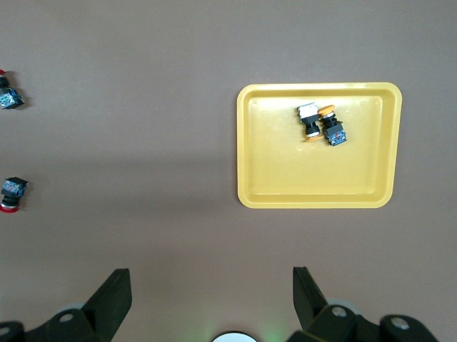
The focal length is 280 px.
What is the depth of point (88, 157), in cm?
63.1
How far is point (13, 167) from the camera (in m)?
0.644
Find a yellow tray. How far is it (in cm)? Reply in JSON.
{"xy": [286, 171], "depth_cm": 61.7}
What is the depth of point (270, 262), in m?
0.662
